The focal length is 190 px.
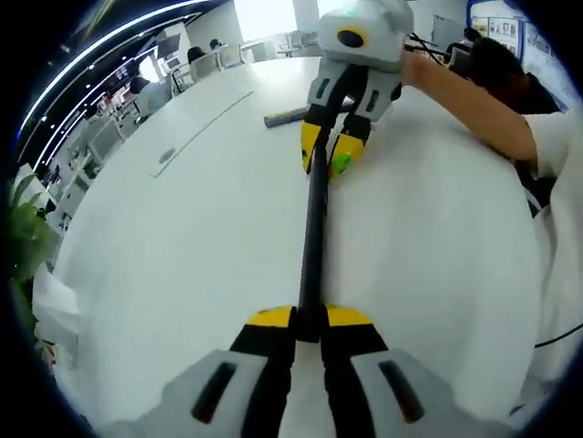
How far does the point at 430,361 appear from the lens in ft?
0.287

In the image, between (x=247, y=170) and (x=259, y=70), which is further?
(x=259, y=70)

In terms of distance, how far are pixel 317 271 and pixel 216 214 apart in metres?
0.119

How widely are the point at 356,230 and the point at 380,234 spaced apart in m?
0.020

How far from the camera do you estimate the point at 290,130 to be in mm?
240

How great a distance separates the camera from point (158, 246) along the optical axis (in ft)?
0.558

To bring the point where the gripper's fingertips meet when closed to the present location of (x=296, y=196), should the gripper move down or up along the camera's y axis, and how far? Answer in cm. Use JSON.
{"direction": "up", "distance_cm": 7.4}

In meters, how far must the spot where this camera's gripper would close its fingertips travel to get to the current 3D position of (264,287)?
0.030

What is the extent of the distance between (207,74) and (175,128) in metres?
2.351

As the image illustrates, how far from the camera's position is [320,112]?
16.6cm

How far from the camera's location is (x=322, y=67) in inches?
5.99

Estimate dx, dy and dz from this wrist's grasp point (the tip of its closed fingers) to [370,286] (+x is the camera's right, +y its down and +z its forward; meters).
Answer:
(0.050, -0.004, 0.003)

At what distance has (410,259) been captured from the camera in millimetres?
132

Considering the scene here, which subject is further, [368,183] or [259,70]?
[259,70]

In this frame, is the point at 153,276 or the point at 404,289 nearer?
the point at 404,289

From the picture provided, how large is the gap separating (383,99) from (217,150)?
226 mm

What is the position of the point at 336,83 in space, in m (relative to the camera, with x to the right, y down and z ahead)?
(0.032, -0.137, 0.153)

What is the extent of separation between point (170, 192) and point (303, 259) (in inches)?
8.26

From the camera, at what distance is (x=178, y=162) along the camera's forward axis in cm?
25.1

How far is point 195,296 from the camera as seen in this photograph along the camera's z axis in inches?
5.42

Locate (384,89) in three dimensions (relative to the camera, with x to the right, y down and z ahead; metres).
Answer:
(0.074, -0.121, 0.135)

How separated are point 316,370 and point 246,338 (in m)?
0.069

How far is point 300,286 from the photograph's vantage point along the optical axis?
0.440 feet

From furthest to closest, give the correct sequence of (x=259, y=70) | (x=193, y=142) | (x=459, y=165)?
(x=259, y=70)
(x=193, y=142)
(x=459, y=165)

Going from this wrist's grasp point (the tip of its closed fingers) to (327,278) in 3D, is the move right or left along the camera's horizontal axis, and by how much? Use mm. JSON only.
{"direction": "right", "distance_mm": 19}

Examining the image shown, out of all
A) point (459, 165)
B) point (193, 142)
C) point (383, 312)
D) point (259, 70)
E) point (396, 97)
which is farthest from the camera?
point (259, 70)

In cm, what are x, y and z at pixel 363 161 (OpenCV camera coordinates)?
(6.4, -6.4, 19.2)
